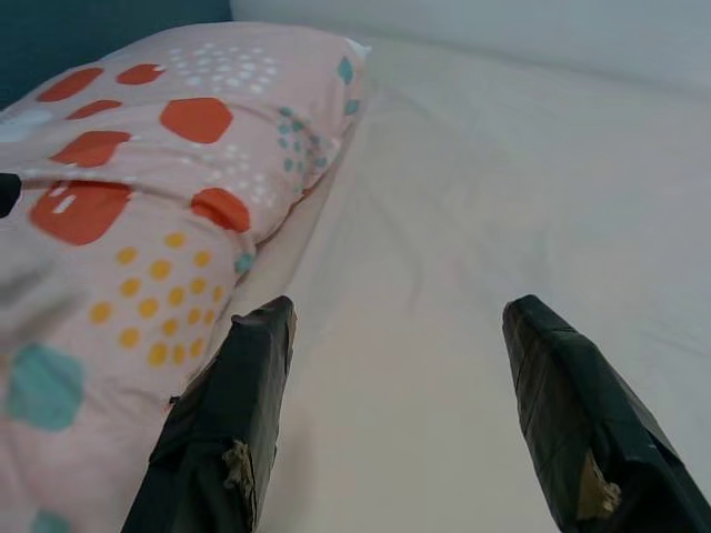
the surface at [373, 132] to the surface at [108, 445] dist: 53.0 centimetres
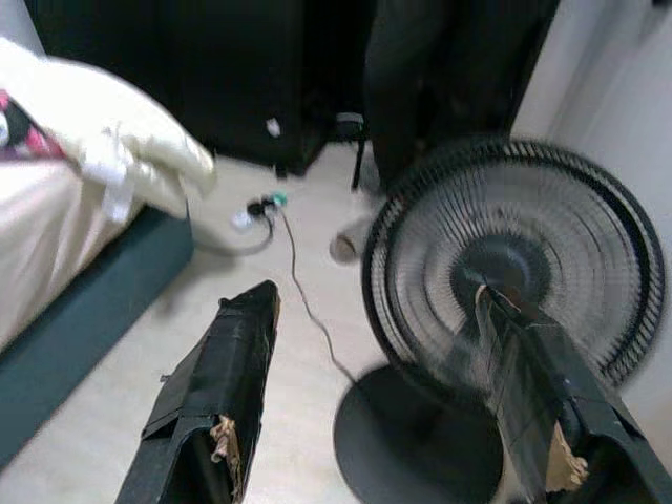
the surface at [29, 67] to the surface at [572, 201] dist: 76.8 centimetres
